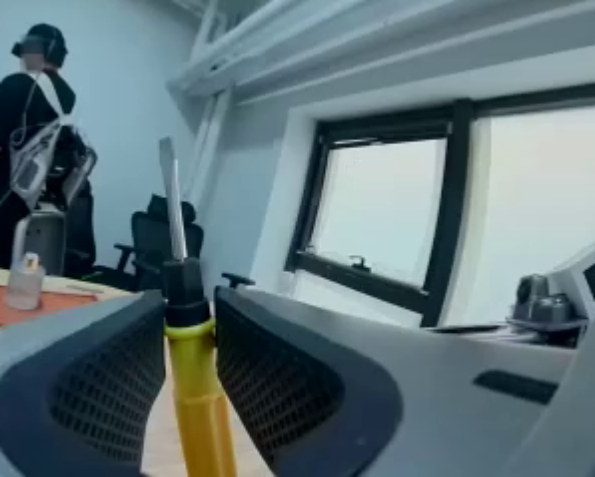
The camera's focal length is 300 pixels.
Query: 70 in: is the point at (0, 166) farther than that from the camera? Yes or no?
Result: no
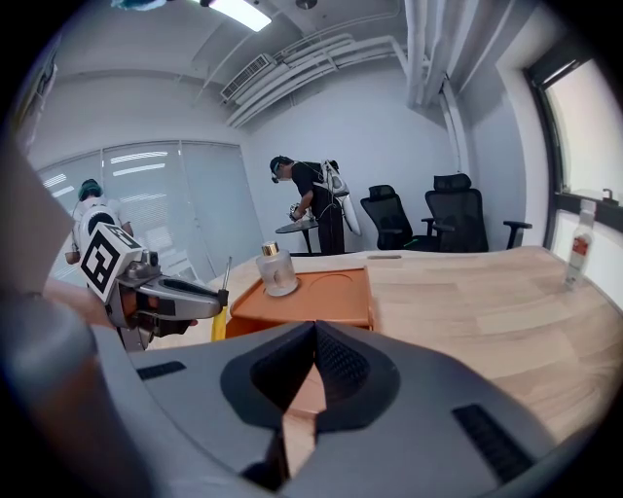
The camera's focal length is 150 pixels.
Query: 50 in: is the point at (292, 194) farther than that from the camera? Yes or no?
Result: yes
